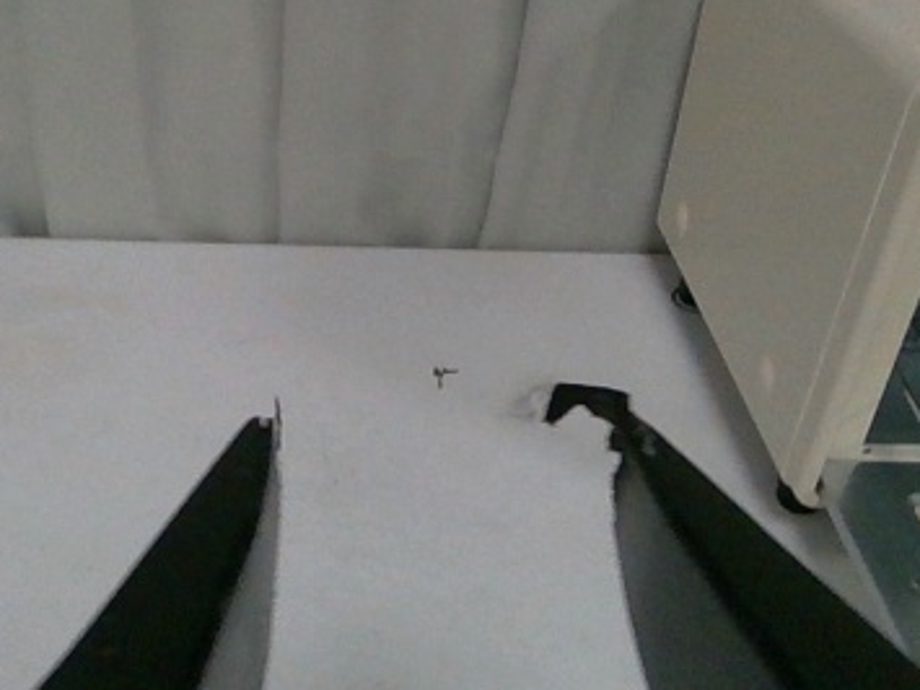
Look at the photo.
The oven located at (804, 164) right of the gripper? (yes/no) Yes.
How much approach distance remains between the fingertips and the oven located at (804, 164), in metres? 0.281 metres.
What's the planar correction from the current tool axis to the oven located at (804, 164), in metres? Right: 0.177 metres, down: 0.118 metres.
